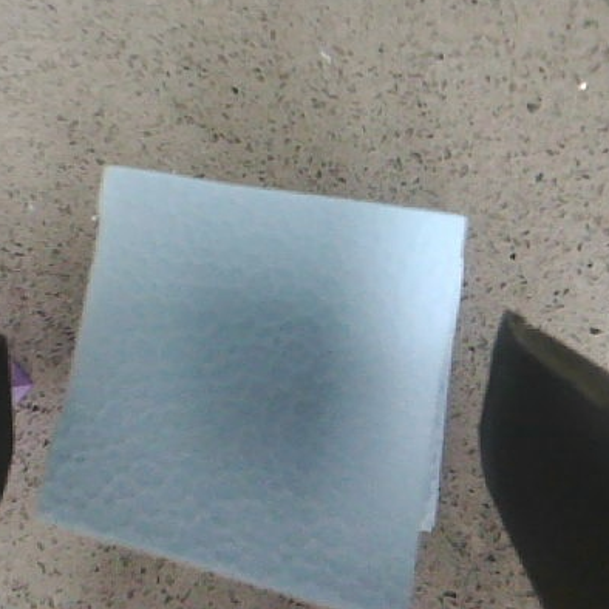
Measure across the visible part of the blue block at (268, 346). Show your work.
Actual size: about 5.8 cm
Edges: (224, 574), (299, 195)
Size in the image = sqrt((299 - 224)^2 + (574 - 195)^2) = 386 px
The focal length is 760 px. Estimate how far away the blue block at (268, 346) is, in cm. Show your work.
Distance from the camera = focal length * actual size / size in the image = 760 * 5.8 / 386 = 11.4 cm
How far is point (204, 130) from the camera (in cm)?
25.6
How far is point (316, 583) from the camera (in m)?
0.111
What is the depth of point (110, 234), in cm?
12.6
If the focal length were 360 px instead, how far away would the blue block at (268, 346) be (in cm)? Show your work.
Distance from the camera = focal length * actual size / size in the image = 360 * 5.8 / 386 = 5.4 cm
